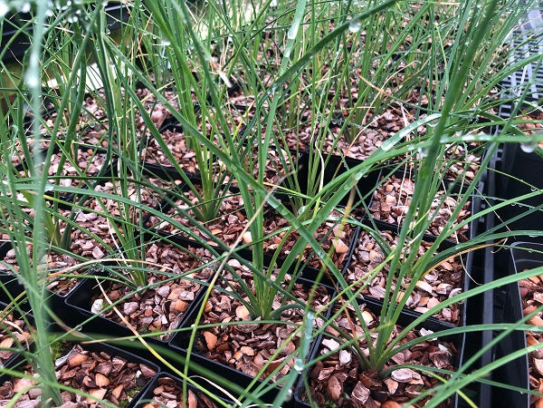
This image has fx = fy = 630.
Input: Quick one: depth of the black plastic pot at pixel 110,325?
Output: The black plastic pot at pixel 110,325 sits about 35.8 cm away.
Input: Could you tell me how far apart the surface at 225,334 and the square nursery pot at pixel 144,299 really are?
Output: Close to 5.8 cm.
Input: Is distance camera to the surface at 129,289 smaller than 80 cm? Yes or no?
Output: Yes.
